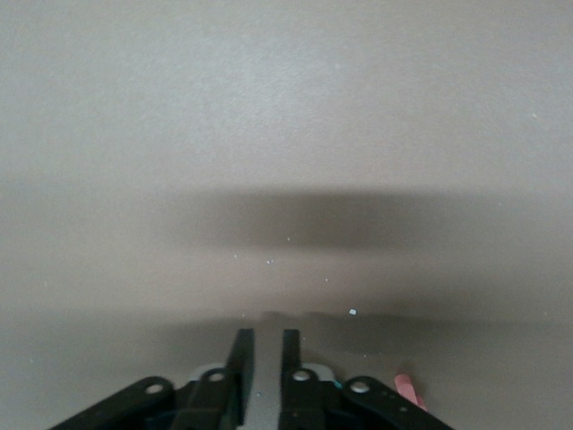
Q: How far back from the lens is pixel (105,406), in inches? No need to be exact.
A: The camera is separated from pixel (105,406) by 4 in.
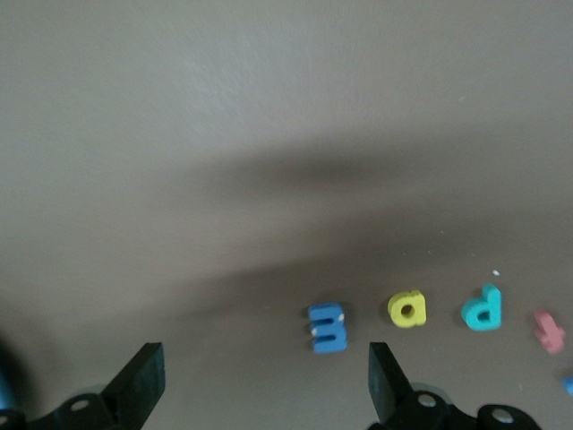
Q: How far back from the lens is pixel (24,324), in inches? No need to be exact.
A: The camera is separated from pixel (24,324) by 10 in.
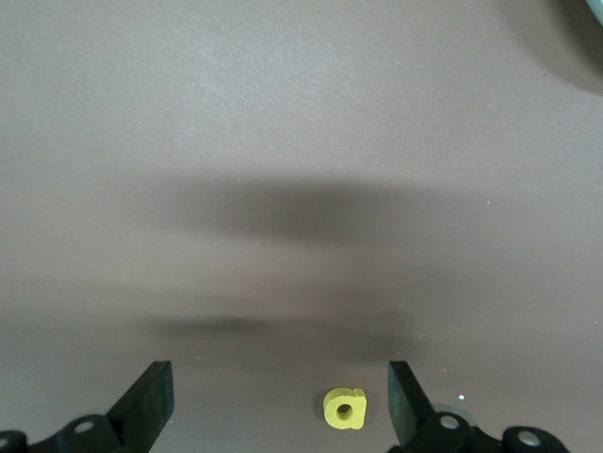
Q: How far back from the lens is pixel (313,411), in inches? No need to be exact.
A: The camera is separated from pixel (313,411) by 9 in.
